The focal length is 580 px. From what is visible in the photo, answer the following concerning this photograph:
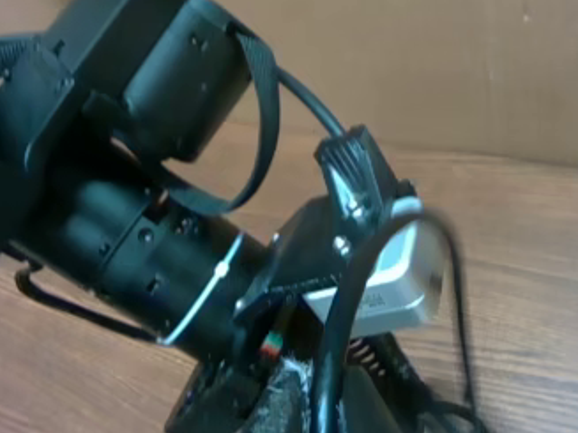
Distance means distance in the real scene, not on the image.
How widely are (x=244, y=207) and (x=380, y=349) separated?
62.1 cm

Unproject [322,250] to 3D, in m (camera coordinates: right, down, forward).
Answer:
(0.013, 0.012, 0.209)

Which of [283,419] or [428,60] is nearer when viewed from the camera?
[283,419]

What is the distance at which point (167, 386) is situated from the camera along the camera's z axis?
0.735 meters

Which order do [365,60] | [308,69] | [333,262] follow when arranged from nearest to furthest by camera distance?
[333,262], [365,60], [308,69]

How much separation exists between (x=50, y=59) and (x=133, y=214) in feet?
0.208

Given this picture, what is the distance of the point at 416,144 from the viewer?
826 millimetres

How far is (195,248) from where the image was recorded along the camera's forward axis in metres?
0.233

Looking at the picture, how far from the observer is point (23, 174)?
0.193m

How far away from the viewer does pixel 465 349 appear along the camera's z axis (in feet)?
2.001

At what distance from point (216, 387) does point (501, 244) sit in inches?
20.97

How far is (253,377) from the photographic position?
22.5 centimetres

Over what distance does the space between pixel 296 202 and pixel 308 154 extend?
9.3 cm

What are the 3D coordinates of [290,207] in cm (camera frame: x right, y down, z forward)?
(0.4, -1.4, 83.9)

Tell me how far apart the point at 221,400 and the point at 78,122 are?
11.7 centimetres

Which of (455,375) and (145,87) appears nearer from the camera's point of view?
(145,87)

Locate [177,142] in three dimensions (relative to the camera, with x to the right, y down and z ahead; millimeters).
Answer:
(-42, -28, 220)

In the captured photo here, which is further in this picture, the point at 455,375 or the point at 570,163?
the point at 570,163

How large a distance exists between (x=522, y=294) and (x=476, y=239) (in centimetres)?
9.2

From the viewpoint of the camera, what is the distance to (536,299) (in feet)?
2.041

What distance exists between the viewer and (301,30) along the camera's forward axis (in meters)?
0.749

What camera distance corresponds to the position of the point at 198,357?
24.1 centimetres

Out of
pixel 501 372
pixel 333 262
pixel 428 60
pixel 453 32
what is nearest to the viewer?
pixel 333 262
